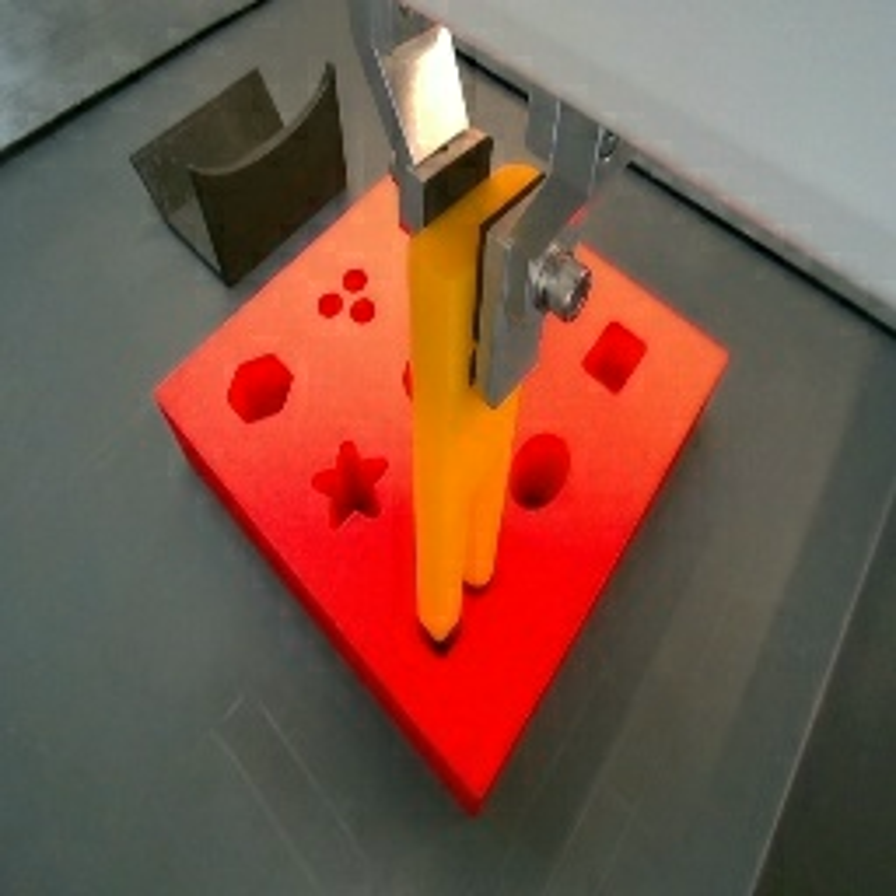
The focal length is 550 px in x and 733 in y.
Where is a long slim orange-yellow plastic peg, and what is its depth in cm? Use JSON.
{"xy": [463, 446], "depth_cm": 16.1}
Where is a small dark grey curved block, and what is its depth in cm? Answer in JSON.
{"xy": [232, 183], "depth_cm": 35.8}
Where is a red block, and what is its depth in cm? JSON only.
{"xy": [295, 411], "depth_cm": 28.9}
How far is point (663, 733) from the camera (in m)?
0.270
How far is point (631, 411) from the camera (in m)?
0.291
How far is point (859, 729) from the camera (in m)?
0.247
